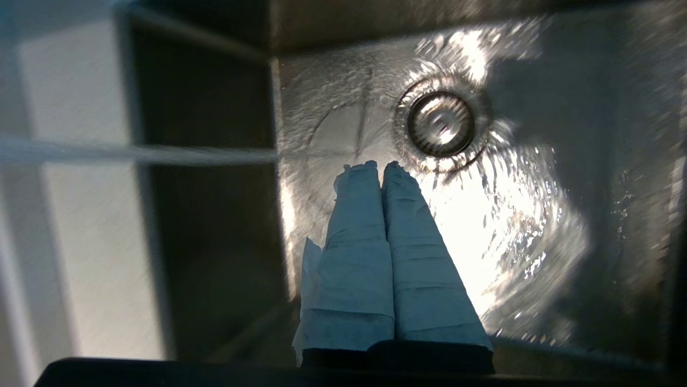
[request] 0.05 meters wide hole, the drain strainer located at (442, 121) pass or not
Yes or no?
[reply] no
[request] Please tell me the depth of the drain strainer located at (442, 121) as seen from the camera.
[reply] 43.6 centimeters
